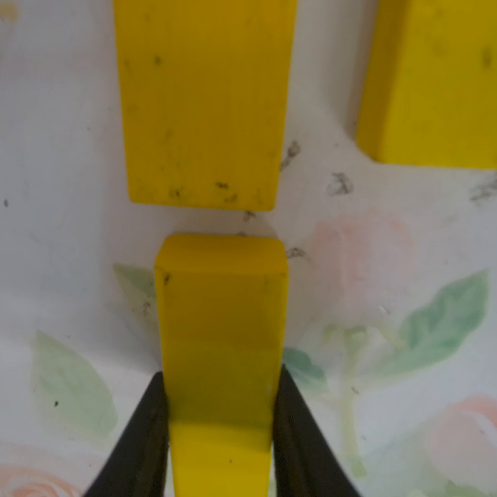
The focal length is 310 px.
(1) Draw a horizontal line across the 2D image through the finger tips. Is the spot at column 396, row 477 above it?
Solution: No.
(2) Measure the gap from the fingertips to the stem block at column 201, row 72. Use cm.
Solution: About 8.4 cm.
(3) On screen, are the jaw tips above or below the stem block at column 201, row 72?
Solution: Below.
